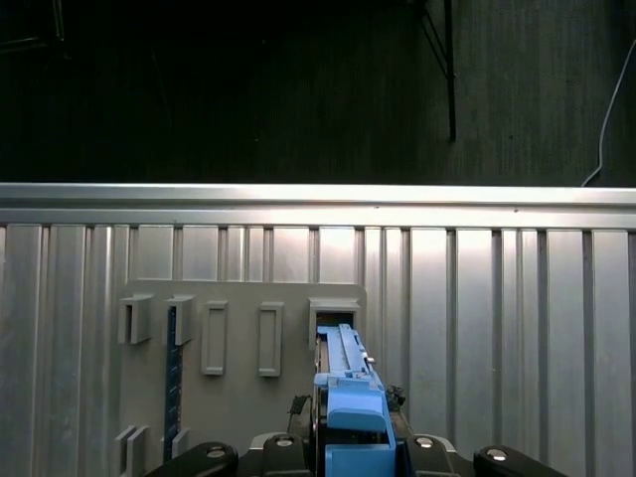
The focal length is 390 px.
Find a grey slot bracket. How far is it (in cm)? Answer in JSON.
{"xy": [133, 330], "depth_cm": 30.8}
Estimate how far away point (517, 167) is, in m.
1.107
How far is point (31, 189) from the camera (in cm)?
33.8
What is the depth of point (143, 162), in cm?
114.3
